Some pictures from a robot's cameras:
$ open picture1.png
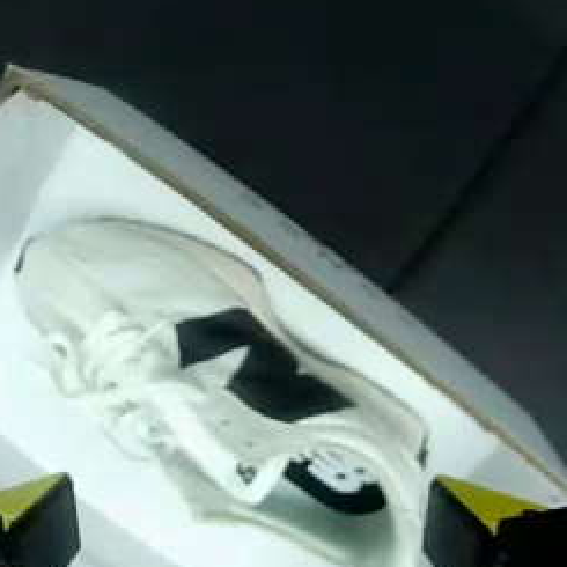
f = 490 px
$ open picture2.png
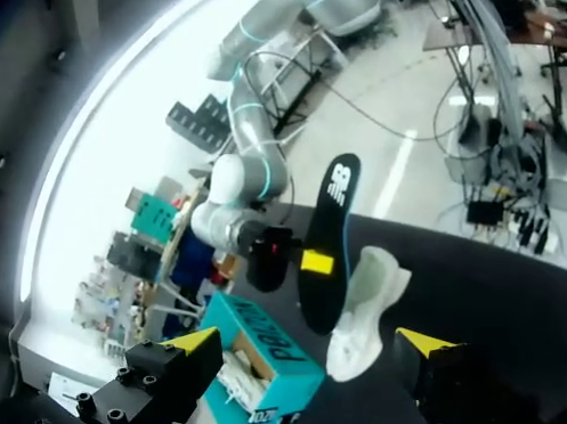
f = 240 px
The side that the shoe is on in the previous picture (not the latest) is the left.
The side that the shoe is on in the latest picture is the right.
